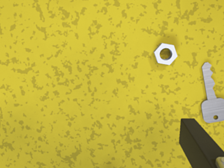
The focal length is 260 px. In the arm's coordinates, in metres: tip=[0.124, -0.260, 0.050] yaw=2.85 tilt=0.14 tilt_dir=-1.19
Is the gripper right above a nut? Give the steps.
Nut: pixel (171, 56)
Spot straight below the gripper: (100, 90)
Error right in the image ≈ 0.059 m
Error up in the image ≈ 0.031 m
Image right, in the arm's axes = (cos(yaw), sin(yaw)) = (cos(2.85), sin(2.85)) = (-0.958, 0.287)
Image up, in the arm's axes = (-sin(yaw), cos(yaw)) = (-0.287, -0.958)
Move = error right × image right + error up × image up = 0.059 × (-0.958, 0.287) + 0.031 × (-0.287, -0.958) = (-0.065, -0.013) m
Target = tip + move = (0.124, -0.260) + (-0.065, -0.013) = (0.059, -0.273) m
Length of the move = √((-0.065)² + (-0.013)²) = 0.066 m
Lined up (within 0.02 m)? 0.066 ≥ 0.02, so no
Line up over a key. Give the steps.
Key: pixel (212, 101)
Spot straight below the gripper: (100, 90)
Error right in the image ≈ 0.095 m
Error up in the image ≈ -0.006 m
Image right, in the arm's axes = (cos(yaw), sin(yaw)) = (cos(2.85), sin(2.85)) = (-0.958, 0.287)
Image up, in the arm's axes = (-sin(yaw), cos(yaw)) = (-0.287, -0.958)
Move = error right × image right + error up × image up = 0.095 × (-0.958, 0.287) + (-0.006) × (-0.287, -0.958) = (-0.089, 0.033) m
Target = tip + move = (0.124, -0.260) + (-0.089, 0.033) = (0.035, -0.227) m
Length of the move = √((-0.089)² + 0.033²) = 0.095 m
Already lined up (within 0.02 m)? 0.095 ≥ 0.02, so no
